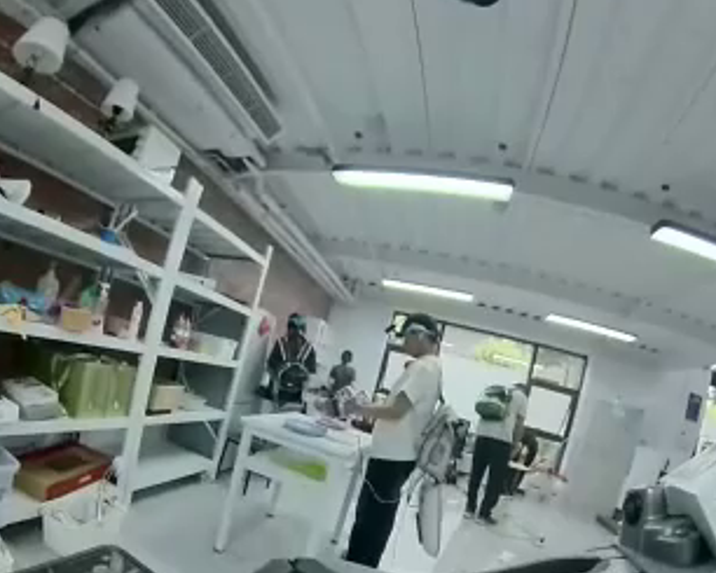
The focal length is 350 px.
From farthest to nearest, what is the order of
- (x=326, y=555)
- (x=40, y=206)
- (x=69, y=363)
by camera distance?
(x=326, y=555) > (x=40, y=206) > (x=69, y=363)

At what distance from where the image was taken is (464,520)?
9.937ft

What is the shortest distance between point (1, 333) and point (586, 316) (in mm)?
6022

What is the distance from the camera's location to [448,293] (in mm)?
4873

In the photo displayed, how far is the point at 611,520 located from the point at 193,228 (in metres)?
6.639

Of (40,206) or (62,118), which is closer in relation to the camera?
(62,118)

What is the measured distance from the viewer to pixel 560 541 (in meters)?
3.025

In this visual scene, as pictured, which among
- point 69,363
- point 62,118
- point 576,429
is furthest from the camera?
point 576,429

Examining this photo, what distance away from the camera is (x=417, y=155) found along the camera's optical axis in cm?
286.7

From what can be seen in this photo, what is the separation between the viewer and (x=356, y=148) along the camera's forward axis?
2.948 metres

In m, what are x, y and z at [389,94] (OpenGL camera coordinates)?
(0.224, 1.235, -2.309)

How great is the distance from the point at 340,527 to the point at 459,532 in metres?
1.392

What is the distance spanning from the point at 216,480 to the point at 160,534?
101.9cm

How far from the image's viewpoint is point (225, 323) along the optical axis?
281.2 centimetres

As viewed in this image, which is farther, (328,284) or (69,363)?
(328,284)

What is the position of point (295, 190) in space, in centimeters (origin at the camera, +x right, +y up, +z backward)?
(-63.2, 103.7, -383.9)

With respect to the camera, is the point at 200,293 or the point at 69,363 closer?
the point at 69,363

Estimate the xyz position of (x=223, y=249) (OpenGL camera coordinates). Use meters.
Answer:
(-1.046, 0.331, -2.740)

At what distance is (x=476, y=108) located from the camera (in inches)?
88.69

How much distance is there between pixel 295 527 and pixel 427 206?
3085mm

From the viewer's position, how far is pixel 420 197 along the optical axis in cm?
348.6

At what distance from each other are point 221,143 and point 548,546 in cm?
467.7

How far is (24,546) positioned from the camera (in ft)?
2.726
